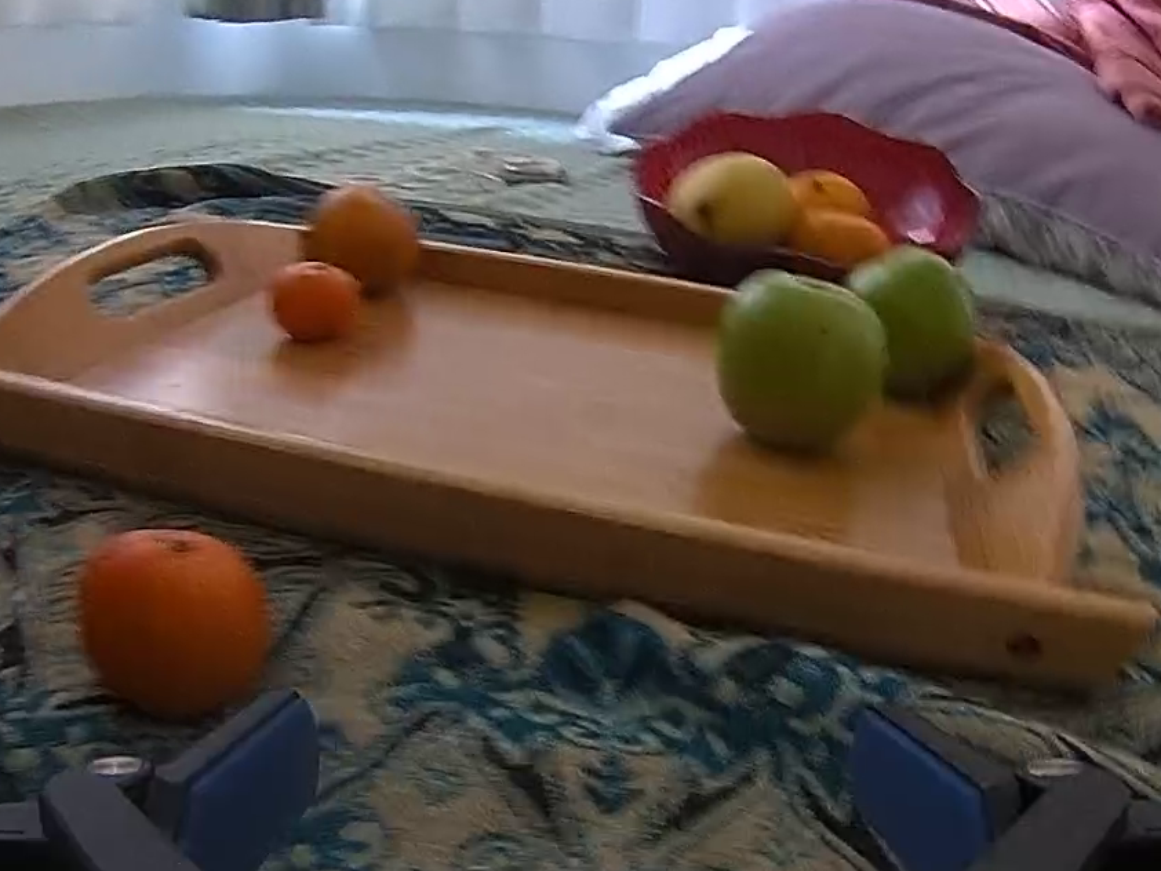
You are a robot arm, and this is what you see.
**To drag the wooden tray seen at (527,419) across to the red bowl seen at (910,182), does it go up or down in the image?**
up

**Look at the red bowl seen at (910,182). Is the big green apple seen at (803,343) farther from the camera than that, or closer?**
closer

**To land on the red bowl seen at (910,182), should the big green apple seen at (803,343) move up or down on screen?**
up

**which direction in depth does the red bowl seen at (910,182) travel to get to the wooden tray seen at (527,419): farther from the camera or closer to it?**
closer

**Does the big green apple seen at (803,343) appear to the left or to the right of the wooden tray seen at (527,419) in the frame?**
right

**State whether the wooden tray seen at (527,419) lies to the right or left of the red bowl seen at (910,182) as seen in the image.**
left

